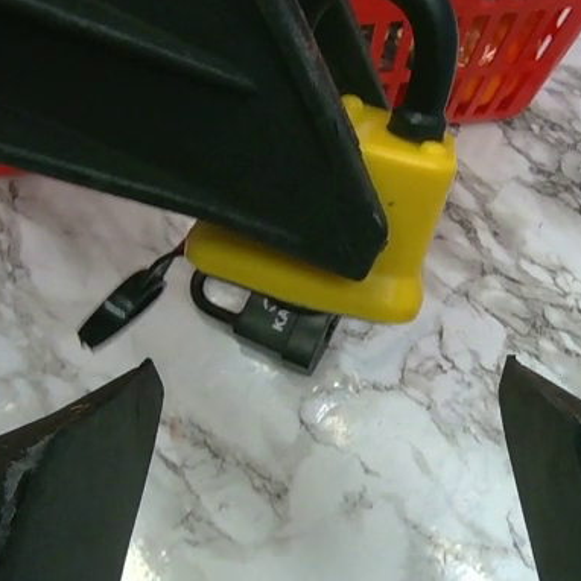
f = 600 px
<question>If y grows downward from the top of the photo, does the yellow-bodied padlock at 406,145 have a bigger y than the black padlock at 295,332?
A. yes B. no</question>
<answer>B. no</answer>
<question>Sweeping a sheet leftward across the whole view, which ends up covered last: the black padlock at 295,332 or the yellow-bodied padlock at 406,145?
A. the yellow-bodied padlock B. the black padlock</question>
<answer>B. the black padlock</answer>
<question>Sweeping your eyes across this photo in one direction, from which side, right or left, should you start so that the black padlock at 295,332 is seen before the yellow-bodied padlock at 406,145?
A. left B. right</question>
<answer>A. left</answer>
